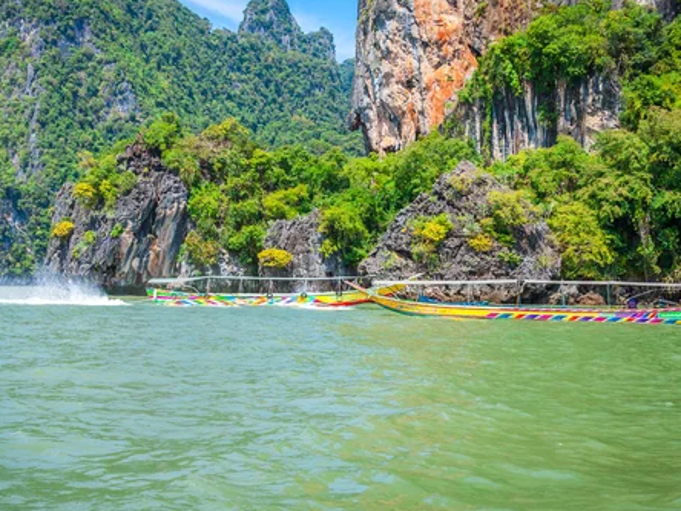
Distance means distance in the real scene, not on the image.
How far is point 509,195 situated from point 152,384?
31444 mm

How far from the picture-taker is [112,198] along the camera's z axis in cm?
5600

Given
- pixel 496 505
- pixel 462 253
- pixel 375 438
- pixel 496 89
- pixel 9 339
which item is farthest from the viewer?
pixel 496 89

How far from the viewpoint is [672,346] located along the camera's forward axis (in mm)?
17667

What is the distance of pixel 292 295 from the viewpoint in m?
39.4

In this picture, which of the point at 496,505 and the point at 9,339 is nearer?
the point at 496,505

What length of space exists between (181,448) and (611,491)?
13.8 feet

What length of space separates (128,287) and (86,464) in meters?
51.7

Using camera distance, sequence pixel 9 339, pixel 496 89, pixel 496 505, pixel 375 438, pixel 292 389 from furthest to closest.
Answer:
1. pixel 496 89
2. pixel 9 339
3. pixel 292 389
4. pixel 375 438
5. pixel 496 505

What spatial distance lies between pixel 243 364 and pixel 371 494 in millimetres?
8391

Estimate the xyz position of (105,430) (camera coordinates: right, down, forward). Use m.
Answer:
(-2.83, 2.10, 7.59)

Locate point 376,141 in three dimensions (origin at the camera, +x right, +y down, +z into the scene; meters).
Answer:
(3.49, -11.13, 63.56)

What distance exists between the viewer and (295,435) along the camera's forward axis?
7517 millimetres

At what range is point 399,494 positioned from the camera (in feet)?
18.0

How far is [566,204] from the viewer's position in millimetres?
38385

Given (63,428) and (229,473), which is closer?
(229,473)

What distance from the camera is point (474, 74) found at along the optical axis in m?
52.2

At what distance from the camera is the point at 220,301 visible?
38368 millimetres

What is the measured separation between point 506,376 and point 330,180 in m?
44.5

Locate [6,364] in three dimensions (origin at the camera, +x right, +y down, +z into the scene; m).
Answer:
(-6.81, 2.22, 12.83)

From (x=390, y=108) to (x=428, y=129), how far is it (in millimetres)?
5064

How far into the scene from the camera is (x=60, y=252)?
6084 cm
